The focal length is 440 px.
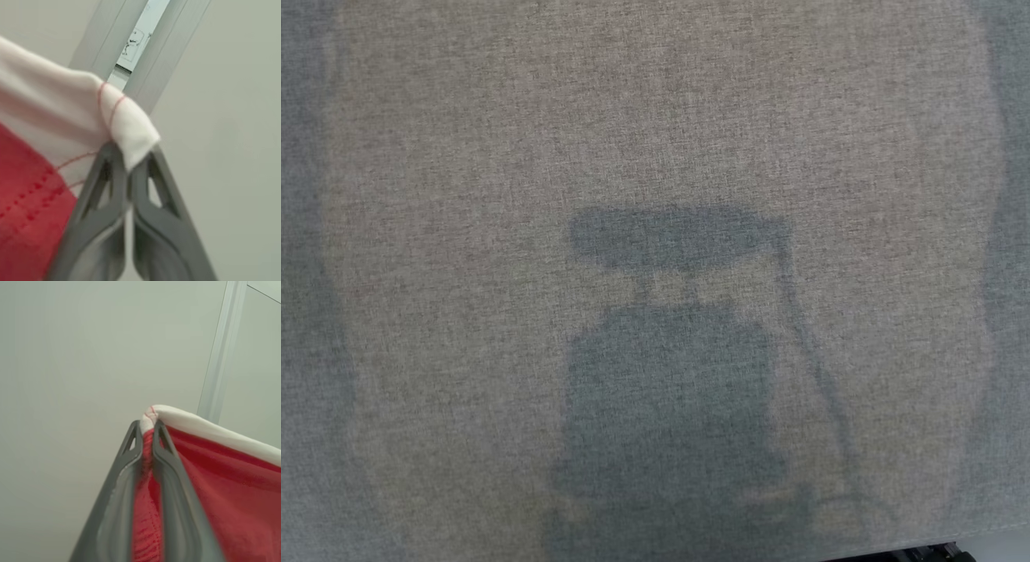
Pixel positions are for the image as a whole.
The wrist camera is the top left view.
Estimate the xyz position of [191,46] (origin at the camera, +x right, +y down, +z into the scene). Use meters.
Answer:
(0.047, -0.087, 0.405)

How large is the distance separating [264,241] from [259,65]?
0.536 feet

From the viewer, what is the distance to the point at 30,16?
39.3cm

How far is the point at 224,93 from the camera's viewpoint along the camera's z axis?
1.346 ft

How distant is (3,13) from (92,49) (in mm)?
87

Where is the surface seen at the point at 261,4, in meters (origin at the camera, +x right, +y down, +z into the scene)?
(0.110, -0.123, 0.402)

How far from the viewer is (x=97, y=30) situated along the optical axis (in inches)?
15.72

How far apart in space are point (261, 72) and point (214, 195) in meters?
0.12

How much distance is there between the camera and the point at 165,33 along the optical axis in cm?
40.3

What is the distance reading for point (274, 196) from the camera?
42.2cm

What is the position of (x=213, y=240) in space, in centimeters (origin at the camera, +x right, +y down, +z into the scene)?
(6.8, 9.3, 42.2)

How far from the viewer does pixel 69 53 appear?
0.40 metres

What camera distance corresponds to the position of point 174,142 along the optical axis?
0.41 m

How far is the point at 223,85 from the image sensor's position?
410 millimetres

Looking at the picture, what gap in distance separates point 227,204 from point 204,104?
95 millimetres

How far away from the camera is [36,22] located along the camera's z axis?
394 millimetres
